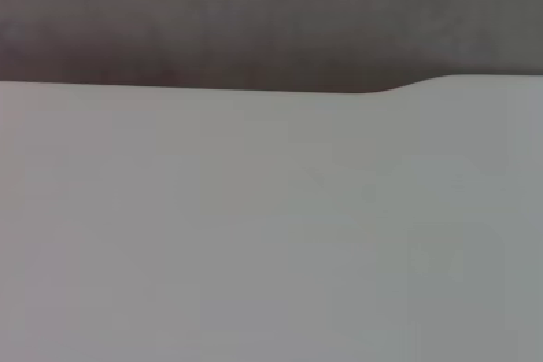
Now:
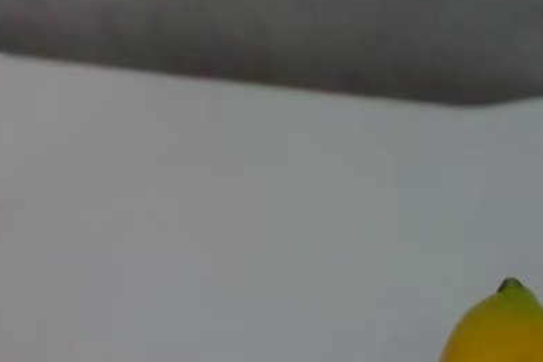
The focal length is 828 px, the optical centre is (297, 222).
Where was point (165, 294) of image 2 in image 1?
[71, 325]
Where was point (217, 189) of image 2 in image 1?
[123, 208]
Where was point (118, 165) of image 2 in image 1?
[21, 191]
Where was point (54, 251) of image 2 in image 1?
out of view
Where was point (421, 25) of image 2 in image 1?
[320, 18]
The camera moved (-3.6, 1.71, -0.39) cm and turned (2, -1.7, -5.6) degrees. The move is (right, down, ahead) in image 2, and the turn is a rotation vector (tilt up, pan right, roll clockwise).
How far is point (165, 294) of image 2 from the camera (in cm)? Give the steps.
Match in image 1: (71, 325)
Lens distortion: small
With the camera's turn undone = (71, 325) rotated by (-2, 1.7, 5.6) degrees = (86, 332)
Parallax in x = 86 − 165 = -79 px
Pixels from centre = 86 − 297 = -211 px
Depth = (focal length × move right − pixels from centre × move ahead) ÷ parallax = (828 × (-3.6) − (-211) × (-0.39)) ÷ (-79) = (-2980.8 − 82.29) ÷ (-79) = -3063.09 ÷ (-79) = 38.8 cm
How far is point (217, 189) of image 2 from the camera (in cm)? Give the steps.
Match in image 1: (123, 208)
Lens distortion: small
With the camera's turn undone = (123, 208) rotated by (-2, 1.7, 5.6) degrees = (149, 221)
Parallax in x = 149 − 217 = -68 px
Pixels from centre = 149 − 297 = -148 px
Depth = (focal length × move right − pixels from centre × move ahead) ÷ parallax = (828 × (-3.6) − (-148) × (-0.39)) ÷ (-68) = (-2980.8 − 57.72) ÷ (-68) = -3038.52 ÷ (-68) = 44.7 cm
